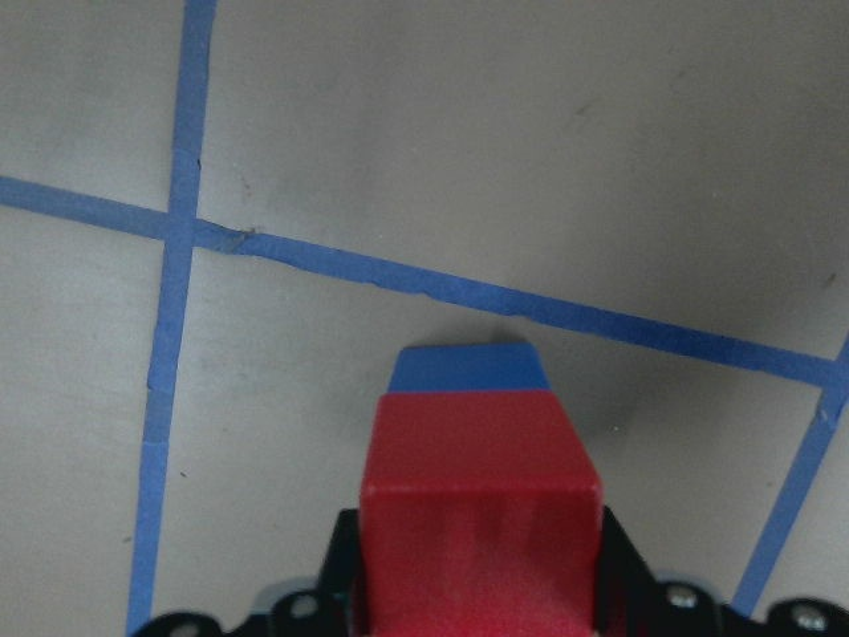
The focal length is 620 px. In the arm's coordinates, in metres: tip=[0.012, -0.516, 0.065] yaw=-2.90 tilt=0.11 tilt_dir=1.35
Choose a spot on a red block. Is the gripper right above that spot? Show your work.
Red block: pixel (479, 498)
Spot straight below the gripper: (472, 540)
Gap right in the picture ≈ 0.002 m
Gap up in the picture ≈ 0.027 m
Picture right, in the arm's axes = (cos(yaw), sin(yaw)) = (cos(-2.90), sin(-2.90)) = (-0.971, -0.239)
Picture up, in the arm's axes = (-sin(yaw), cos(yaw)) = (0.239, -0.971)
Move = gap right * picture right + gap up * picture up = 0.002 * (-0.971, -0.239) + 0.027 * (0.239, -0.971) = (0.005, -0.027) m
Target = tip + move = (0.012, -0.516) + (0.005, -0.027) = (0.017, -0.543) m
Length of the move = sqrt(0.005^2 + (-0.027)^2) = 0.027 m
Lined up (within 0.02 m)? 0.027 >= 0.02, so no
